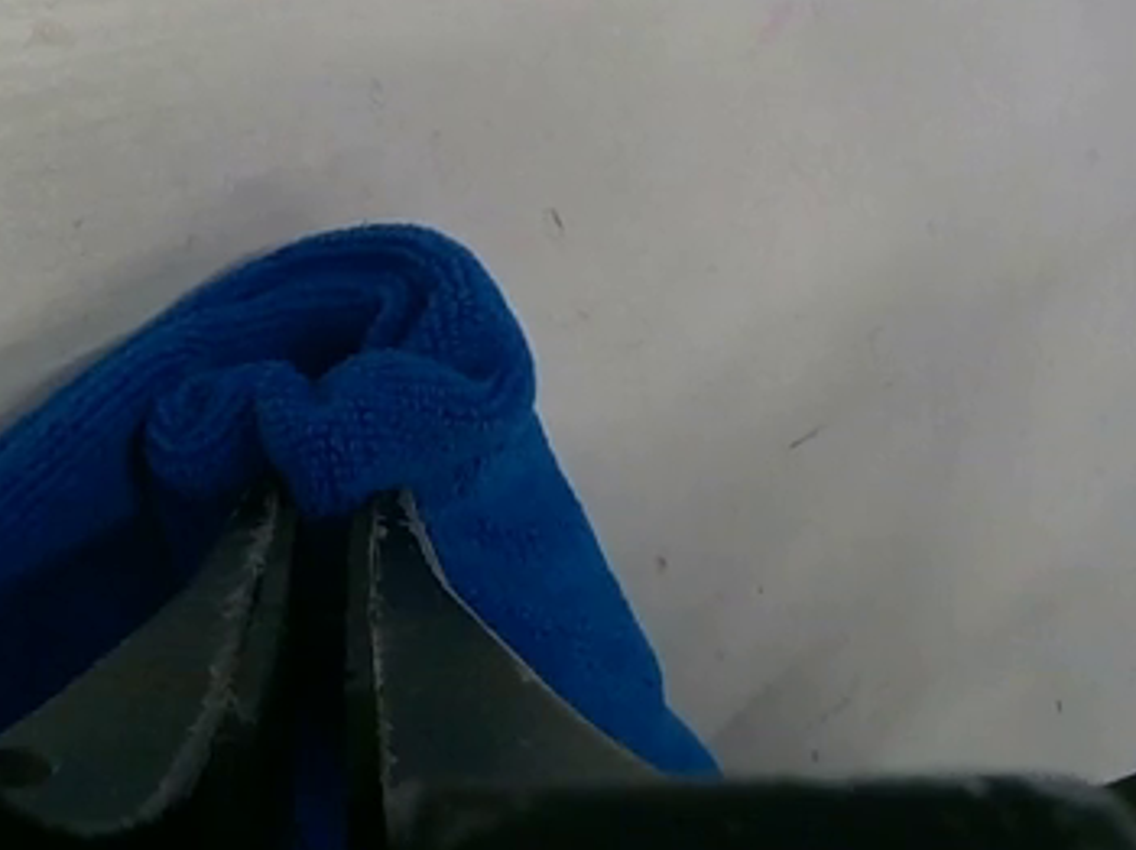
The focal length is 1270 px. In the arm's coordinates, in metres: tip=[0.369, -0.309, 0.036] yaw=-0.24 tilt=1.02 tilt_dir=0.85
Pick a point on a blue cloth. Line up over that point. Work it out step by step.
Blue cloth: at (355, 364)
Going straight down, the gripper lands at: (223, 477)
Error right in the image ≈ -0.002 m
Error up in the image ≈ 0.016 m
Image right, in the arm's axes = (cos(yaw), sin(yaw)) = (cos(-0.24), sin(-0.24)) = (0.971, -0.238)
Image up, in the arm's axes = (-sin(yaw), cos(yaw)) = (0.238, 0.971)
Move = error right × image right + error up × image up = -0.002 × (0.971, -0.238) + 0.016 × (0.238, 0.971) = (0.002, 0.016) m
Goal = tip + move = (0.369, -0.309) + (0.002, 0.016) = (0.371, -0.293) m
Distance to move = √(0.002² + 0.016²) = 0.016 m
Already lined up (within 0.02 m)? 0.016 < 0.02, so yes
